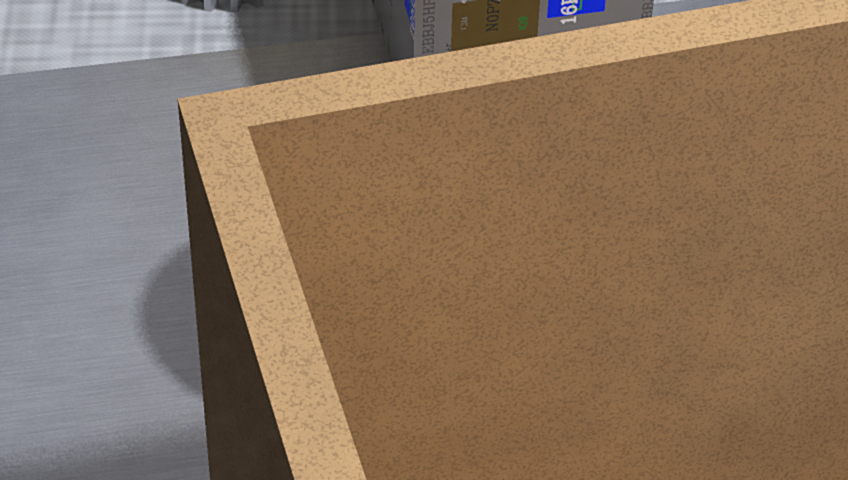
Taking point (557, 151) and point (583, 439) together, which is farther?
point (583, 439)

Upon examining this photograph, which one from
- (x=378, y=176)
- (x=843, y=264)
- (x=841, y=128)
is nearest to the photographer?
(x=378, y=176)

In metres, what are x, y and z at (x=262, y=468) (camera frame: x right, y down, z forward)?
(-0.030, 0.043, 0.403)

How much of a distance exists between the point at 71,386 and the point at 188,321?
0.040m

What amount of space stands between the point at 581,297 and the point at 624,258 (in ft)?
0.046

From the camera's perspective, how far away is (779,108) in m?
0.462

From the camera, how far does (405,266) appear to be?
464mm

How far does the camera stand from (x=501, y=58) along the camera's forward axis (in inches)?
17.26

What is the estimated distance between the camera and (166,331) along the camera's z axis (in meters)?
0.613

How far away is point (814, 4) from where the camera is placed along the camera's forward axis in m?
0.453

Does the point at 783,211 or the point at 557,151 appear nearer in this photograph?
the point at 557,151

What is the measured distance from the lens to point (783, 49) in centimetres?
44.9

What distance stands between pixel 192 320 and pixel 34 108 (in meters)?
0.107

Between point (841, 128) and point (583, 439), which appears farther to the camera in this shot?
point (583, 439)

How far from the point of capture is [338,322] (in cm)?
47.0

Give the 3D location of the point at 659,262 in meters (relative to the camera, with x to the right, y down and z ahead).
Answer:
(0.053, 0.005, 0.486)

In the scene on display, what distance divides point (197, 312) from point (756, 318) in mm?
135

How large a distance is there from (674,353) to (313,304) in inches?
3.81

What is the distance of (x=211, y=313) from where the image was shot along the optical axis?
441 millimetres

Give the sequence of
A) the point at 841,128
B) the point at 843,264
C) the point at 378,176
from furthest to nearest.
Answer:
the point at 843,264 → the point at 841,128 → the point at 378,176

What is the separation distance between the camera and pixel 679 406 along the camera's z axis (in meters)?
0.526

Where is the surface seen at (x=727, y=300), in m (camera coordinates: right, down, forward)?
(0.071, 0.014, 0.503)

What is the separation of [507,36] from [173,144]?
0.358 ft
